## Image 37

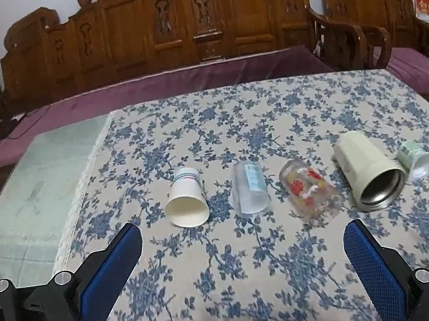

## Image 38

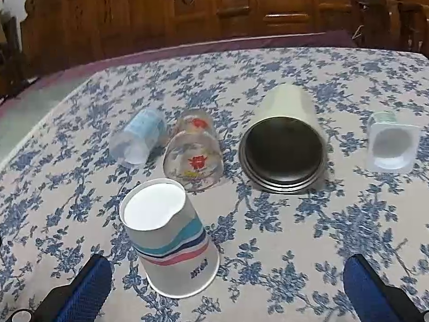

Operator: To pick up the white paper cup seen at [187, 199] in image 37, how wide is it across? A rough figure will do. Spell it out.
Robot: sixty millimetres
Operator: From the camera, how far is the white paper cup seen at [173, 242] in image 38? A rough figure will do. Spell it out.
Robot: one hundred ninety-eight millimetres
